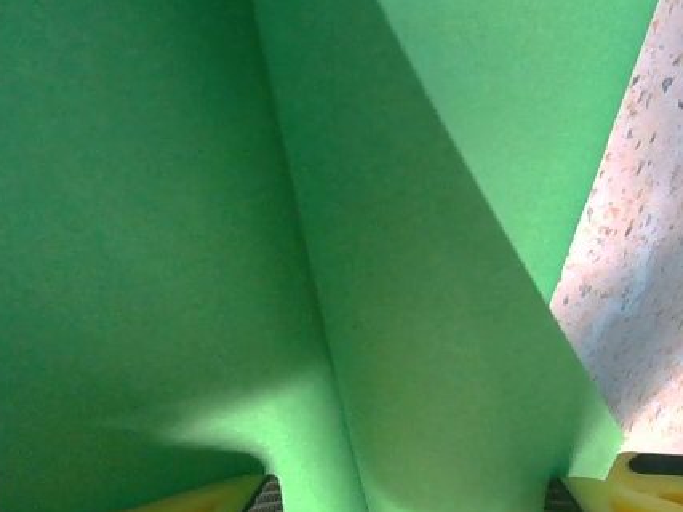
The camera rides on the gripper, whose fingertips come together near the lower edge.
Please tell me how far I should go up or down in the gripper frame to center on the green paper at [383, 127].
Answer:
5.5 cm up.
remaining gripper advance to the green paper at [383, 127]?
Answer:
Approx. 0.6 cm.
